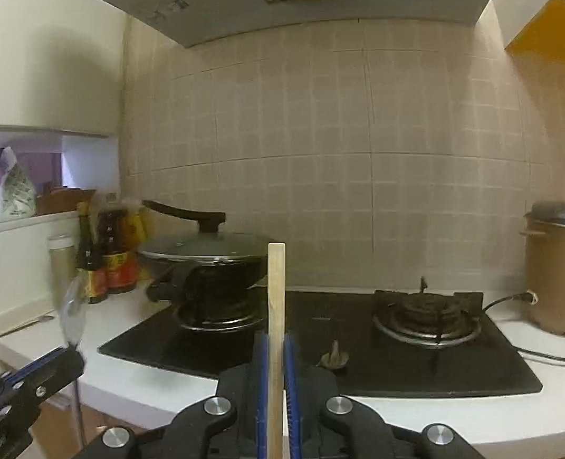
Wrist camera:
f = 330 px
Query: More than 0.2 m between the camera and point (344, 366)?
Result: Yep
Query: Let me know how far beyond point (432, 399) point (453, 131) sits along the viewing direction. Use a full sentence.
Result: Behind point (432, 399), at a greater camera distance, sits point (453, 131), by 0.420 m.
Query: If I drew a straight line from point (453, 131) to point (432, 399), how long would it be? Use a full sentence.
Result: Point (453, 131) and point (432, 399) sit about 0.699 m from each other.
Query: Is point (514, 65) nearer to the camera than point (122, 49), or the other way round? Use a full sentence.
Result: Measured from the camera, the closer of point (122, 49) and point (514, 65) is point (514, 65).
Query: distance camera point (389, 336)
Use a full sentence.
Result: The depth at point (389, 336) is 0.539 m.
